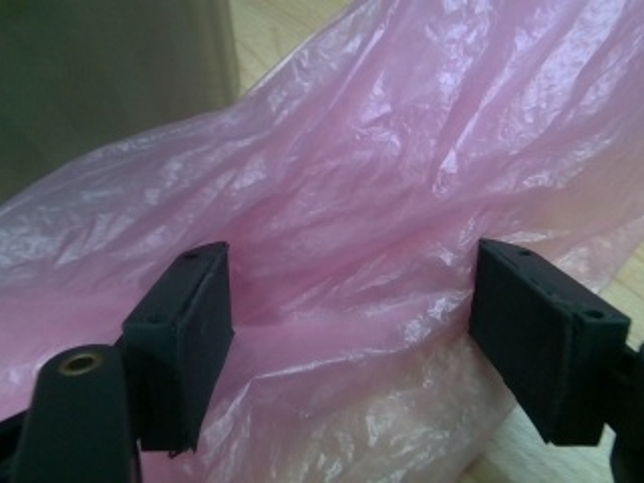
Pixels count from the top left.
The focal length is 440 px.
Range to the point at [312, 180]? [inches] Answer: roughly 4 in
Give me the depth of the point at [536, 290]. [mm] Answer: roughly 74 mm
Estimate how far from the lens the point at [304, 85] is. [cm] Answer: roughly 13 cm
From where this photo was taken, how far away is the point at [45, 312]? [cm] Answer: roughly 10 cm
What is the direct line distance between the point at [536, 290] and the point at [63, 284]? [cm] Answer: roughly 10 cm
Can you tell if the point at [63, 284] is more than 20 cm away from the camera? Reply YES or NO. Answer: NO
